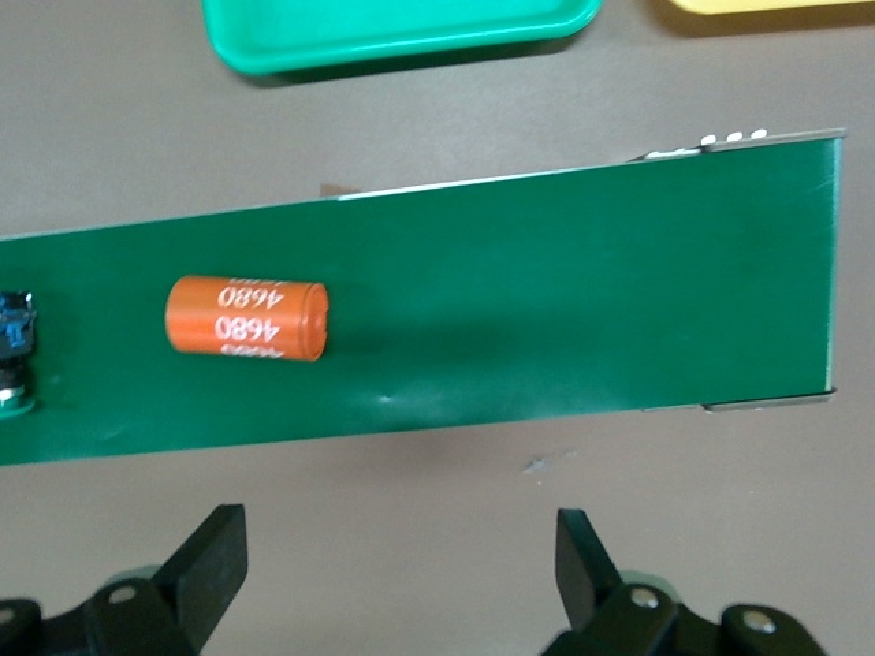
the green tray at column 260, row 37 lateral side vs the fingertips: left
Image-frame vertical shift to point the jaws at the green tray at column 260, row 37: up
TCP approach offset of the green tray at column 260, row 37: 222 mm
